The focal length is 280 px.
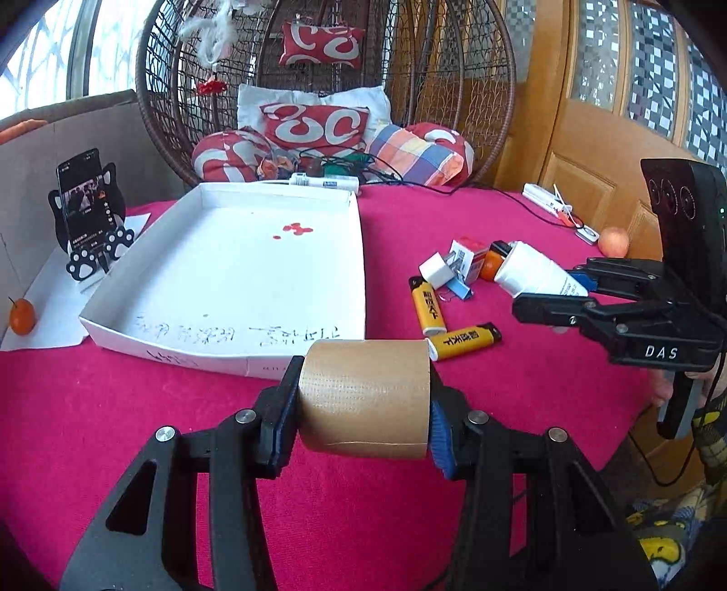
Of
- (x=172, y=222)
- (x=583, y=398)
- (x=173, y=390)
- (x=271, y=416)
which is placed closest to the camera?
(x=271, y=416)

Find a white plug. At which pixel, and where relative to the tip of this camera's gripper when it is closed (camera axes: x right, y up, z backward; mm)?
(436, 268), offset (82, 65, -157)

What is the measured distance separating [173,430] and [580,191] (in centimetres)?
90.2

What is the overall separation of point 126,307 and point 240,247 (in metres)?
0.15

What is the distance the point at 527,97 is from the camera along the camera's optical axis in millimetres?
586

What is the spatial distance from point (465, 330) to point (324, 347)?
0.584 ft

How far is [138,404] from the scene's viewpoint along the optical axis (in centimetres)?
15.3

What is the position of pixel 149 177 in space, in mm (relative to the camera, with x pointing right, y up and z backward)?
(-663, 380, -637)

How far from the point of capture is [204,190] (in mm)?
369

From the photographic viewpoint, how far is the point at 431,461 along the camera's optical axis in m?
0.16

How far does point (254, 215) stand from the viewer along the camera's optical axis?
0.38 metres

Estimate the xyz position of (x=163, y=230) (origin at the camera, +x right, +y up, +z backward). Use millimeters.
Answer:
(-249, 85, -285)

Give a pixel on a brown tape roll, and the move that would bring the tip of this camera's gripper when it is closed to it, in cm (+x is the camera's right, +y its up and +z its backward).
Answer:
(364,378), offset (0.2, 0.7, 3.6)

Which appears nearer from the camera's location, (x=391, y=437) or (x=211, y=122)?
(x=391, y=437)

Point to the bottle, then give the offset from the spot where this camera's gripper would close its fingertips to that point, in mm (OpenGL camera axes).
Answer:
(532, 268), offset (101, 51, -10)

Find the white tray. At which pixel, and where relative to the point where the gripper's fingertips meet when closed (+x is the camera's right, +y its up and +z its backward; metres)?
(227, 255), offset (-0.154, 0.084, -0.169)

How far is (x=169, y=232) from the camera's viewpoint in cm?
29.9

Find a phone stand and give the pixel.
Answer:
(82, 265)

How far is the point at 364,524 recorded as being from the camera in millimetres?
125

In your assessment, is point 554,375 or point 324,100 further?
point 324,100

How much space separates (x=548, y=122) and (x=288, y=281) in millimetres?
857

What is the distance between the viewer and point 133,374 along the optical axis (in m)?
0.17
